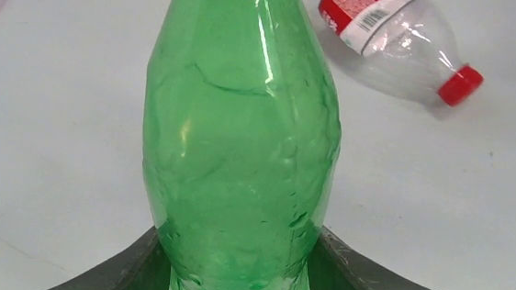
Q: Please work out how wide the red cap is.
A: 1.9 centimetres
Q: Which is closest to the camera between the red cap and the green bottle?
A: the green bottle
